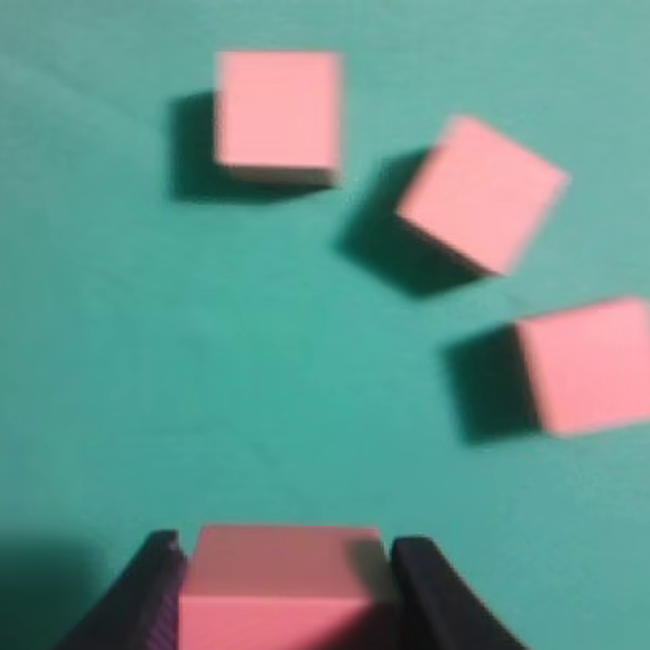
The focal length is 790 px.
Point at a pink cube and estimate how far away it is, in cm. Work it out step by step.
Location: (484, 192)
Endpoints: (427, 160), (534, 230)
Size in the image = √((534 − 427)² + (230 − 160)²) = 128 px
Real size ≈ 3.2 cm
Distance = focal length × real size ÷ size in the image = 790 × 3.2 ÷ 128 = 19.8 cm
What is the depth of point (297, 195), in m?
0.235
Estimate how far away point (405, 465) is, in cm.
23.6
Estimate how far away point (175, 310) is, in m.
0.242
